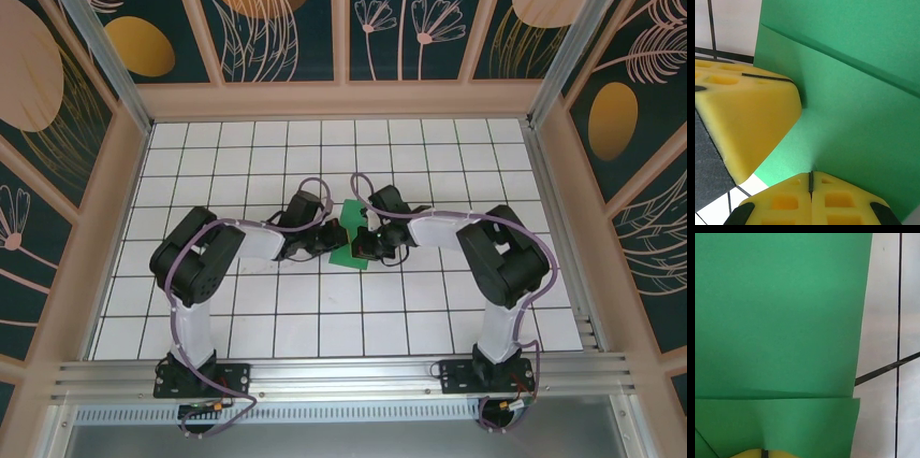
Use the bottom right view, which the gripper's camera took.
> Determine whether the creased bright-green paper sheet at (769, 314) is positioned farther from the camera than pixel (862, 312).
no
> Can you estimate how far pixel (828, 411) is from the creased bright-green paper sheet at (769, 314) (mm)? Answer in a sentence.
Measured point to point, the creased bright-green paper sheet at (769, 314) and pixel (828, 411) are 54 millimetres apart.
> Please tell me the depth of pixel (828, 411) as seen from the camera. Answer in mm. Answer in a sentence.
From where the picture was taken, pixel (828, 411) is about 126 millimetres away.
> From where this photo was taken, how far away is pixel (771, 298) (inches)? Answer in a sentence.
From the lens, pixel (771, 298) is about 3.8 inches away.
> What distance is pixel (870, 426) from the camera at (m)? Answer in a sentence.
The distance from the camera to pixel (870, 426) is 0.166 metres.
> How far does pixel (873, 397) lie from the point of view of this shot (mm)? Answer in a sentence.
Relative to the camera, pixel (873, 397) sits at a depth of 168 millimetres.
